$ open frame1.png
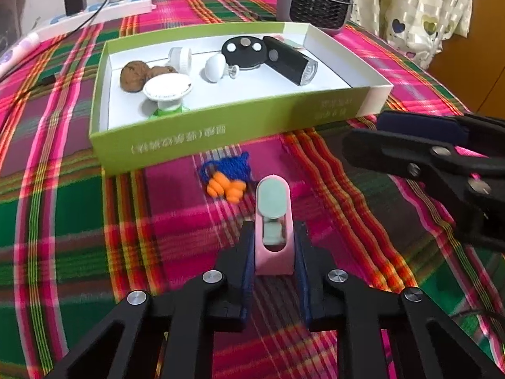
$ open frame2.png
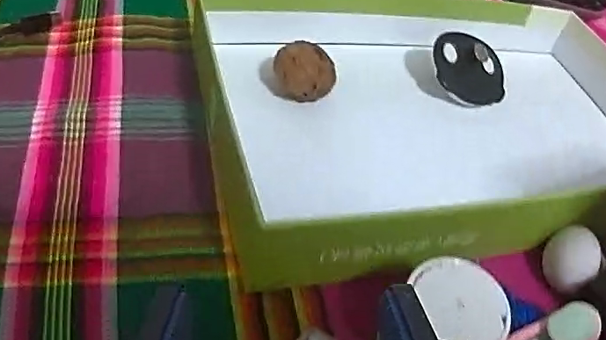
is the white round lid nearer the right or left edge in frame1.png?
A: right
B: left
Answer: B
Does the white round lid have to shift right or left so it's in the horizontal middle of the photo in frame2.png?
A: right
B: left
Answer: B
